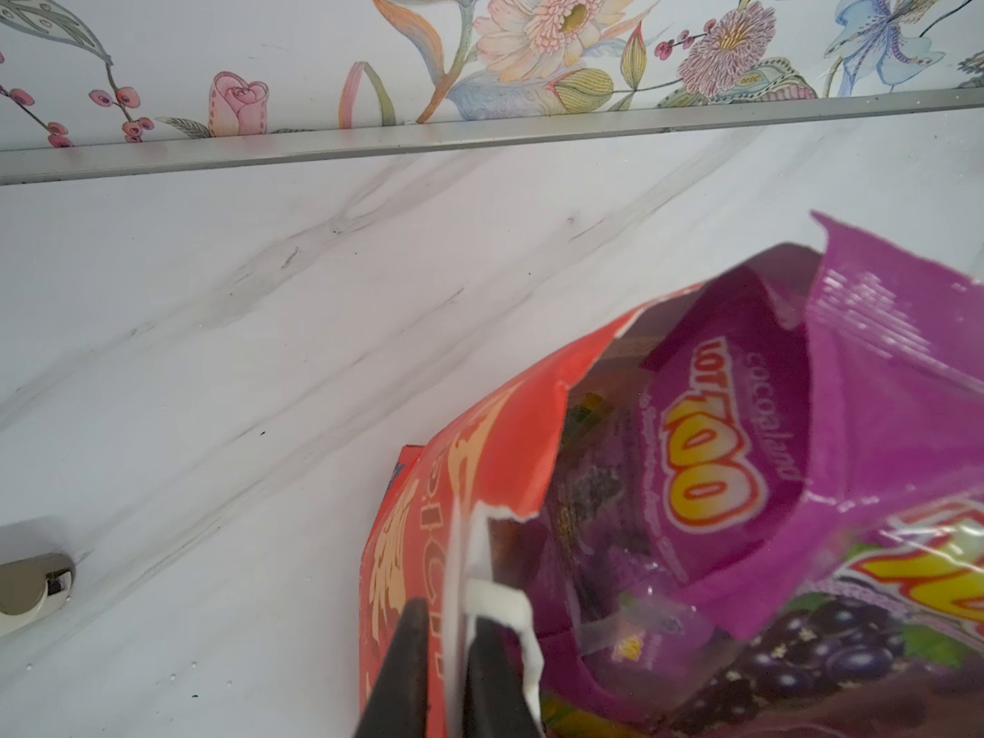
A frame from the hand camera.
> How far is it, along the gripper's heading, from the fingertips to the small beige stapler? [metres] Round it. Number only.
0.11
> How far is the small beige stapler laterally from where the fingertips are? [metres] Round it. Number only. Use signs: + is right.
-0.23
